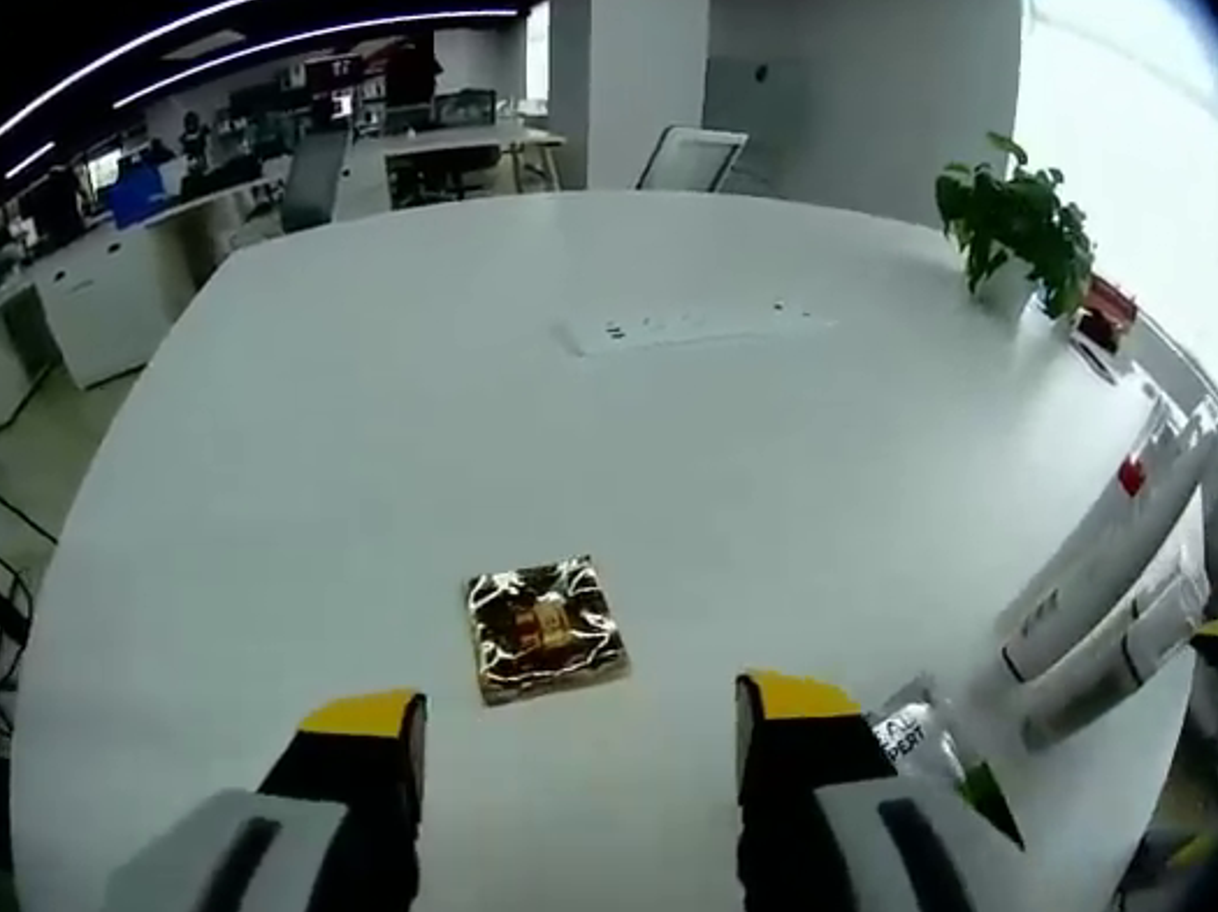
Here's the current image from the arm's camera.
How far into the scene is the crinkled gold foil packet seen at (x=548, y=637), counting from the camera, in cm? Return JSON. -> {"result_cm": 20.5}
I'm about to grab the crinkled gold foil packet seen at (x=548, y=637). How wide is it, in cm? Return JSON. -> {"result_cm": 6.3}
